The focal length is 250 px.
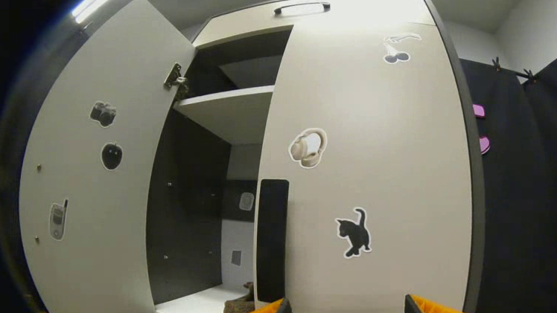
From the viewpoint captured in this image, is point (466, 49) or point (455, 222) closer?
point (455, 222)

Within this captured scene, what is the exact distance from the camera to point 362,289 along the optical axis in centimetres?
20.4

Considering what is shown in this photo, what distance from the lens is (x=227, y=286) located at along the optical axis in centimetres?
55.4

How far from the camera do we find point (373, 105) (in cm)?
27.3

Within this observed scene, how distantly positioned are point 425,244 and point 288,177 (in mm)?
178

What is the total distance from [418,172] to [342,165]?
0.281ft

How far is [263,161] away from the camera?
0.297m

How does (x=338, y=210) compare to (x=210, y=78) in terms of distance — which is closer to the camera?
(x=338, y=210)

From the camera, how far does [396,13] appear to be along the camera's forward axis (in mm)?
330

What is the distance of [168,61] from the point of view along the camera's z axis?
39.3cm

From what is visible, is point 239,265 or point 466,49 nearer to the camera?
point 239,265

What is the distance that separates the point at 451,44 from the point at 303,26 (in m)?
0.256

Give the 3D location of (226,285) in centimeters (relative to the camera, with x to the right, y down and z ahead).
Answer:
(-17.2, 38.9, 56.5)

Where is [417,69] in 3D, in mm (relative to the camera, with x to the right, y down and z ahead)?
(180, -147, 270)

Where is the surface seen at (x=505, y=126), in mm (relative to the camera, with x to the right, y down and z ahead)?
(776, -163, 552)

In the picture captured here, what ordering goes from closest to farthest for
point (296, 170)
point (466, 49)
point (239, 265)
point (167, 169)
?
point (296, 170) → point (167, 169) → point (239, 265) → point (466, 49)

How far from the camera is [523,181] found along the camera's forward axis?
45.6cm

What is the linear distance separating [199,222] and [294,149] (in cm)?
36.9

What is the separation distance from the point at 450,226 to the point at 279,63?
1.619 feet

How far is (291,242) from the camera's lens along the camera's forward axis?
250 millimetres

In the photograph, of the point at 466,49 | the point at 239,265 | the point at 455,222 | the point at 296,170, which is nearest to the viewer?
the point at 455,222

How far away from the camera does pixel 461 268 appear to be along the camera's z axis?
17.0 centimetres

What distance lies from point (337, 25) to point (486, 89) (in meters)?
0.747
